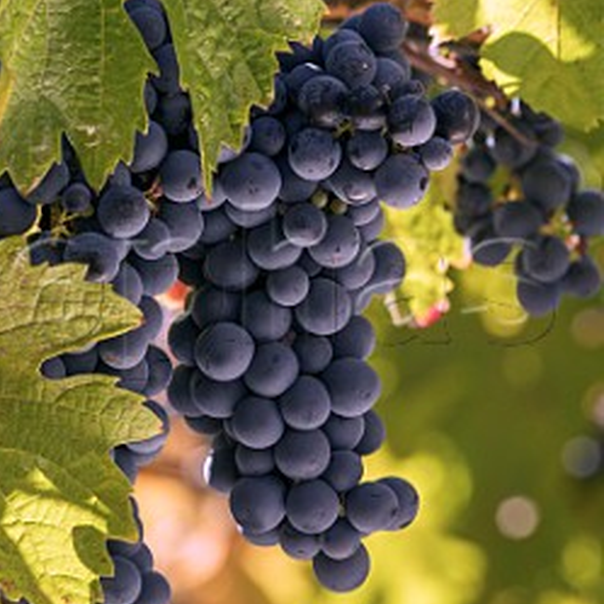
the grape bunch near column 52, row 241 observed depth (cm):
61.1
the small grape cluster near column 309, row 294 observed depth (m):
0.648
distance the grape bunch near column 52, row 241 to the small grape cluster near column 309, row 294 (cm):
7.2
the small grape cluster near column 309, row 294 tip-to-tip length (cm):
13.1
